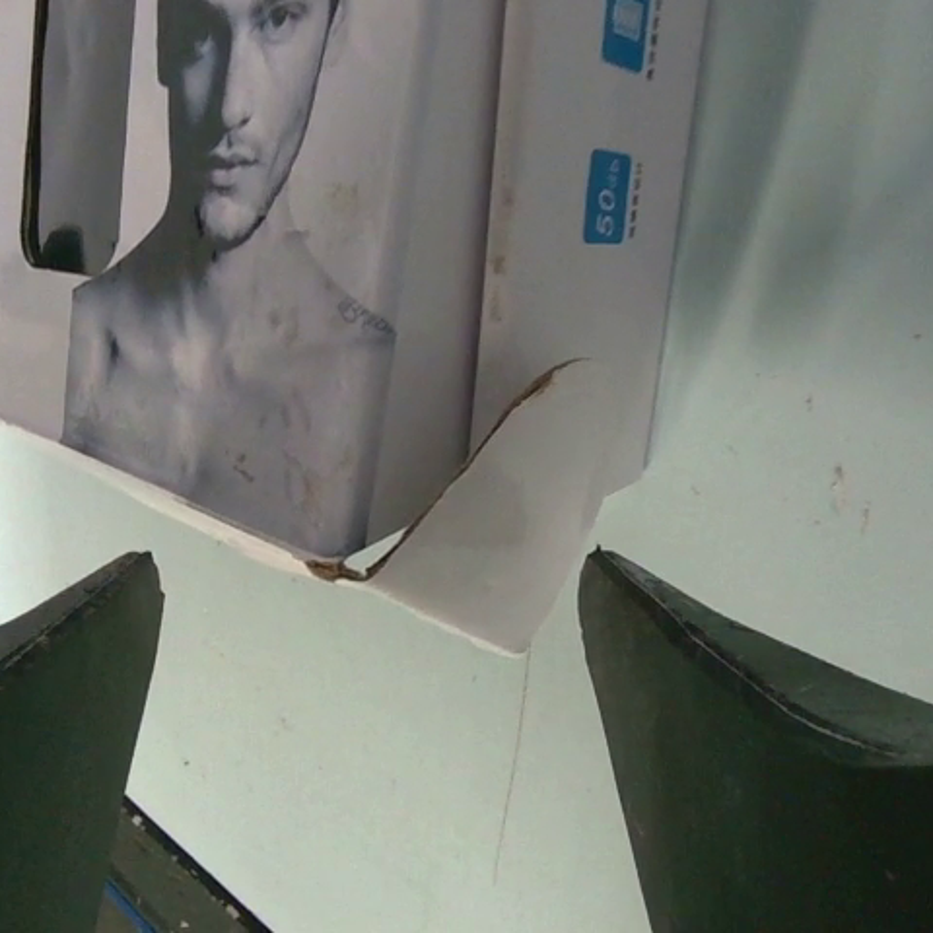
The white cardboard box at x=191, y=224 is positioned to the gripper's left.
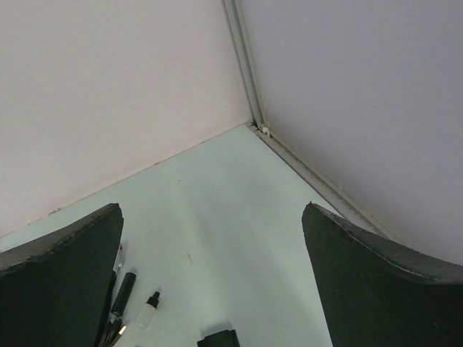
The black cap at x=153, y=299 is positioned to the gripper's left.
